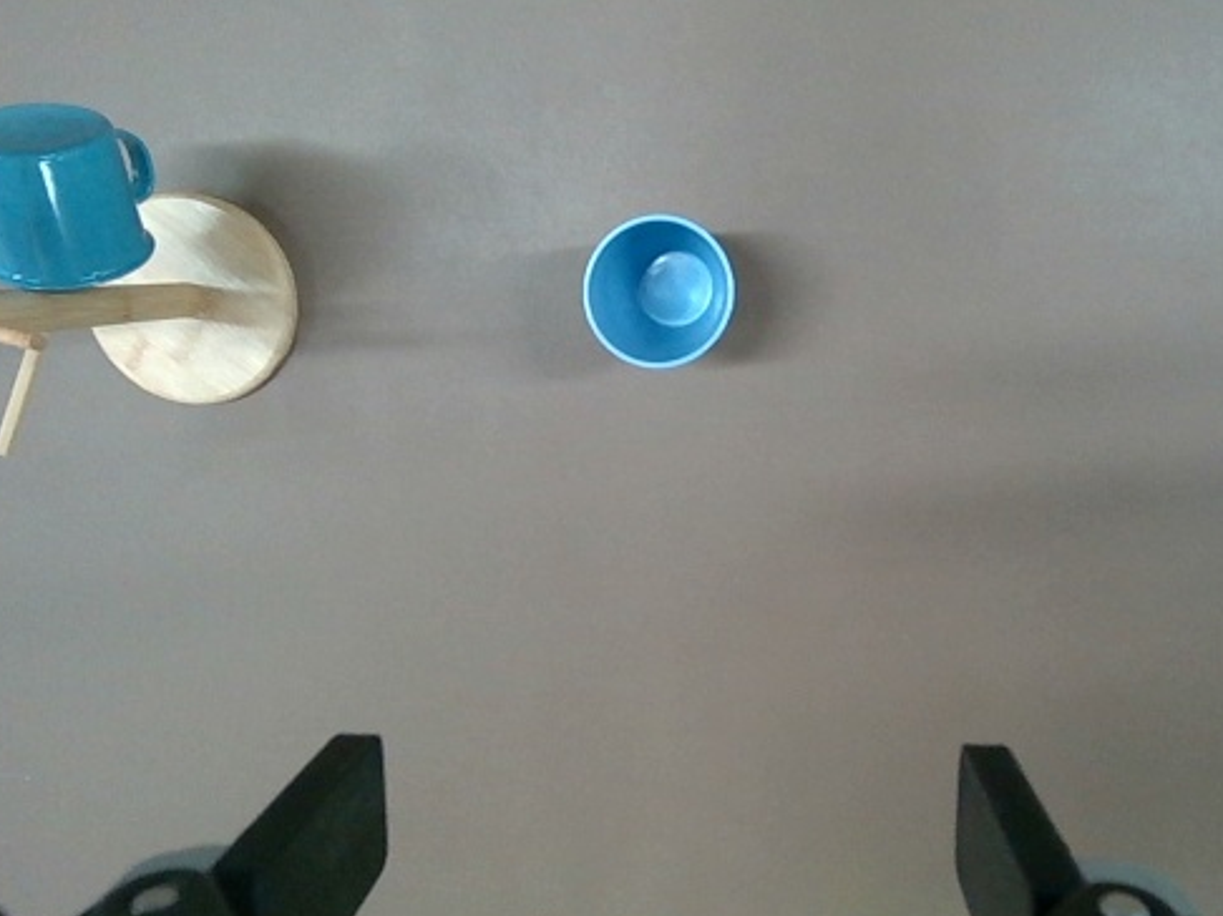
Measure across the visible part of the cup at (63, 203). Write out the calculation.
Real size ≈ 9.0 cm
Edge pixels: (47, 105), (77, 288)
Size in pixels = √((77 − 47)² + (288 − 105)²) = 185 px
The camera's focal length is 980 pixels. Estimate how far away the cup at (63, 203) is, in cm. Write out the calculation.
Distance from the camera = focal length × real size ÷ size in pixels = 980 × 9.0 ÷ 185 = 47.7 cm
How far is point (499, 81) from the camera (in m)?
0.589
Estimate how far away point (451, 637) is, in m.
0.650
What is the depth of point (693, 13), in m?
0.580
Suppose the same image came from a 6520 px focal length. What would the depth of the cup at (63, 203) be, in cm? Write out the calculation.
Distance from the camera = focal length × real size ÷ size in pixels = 6520 × 9.0 ÷ 185 = 317.2 cm
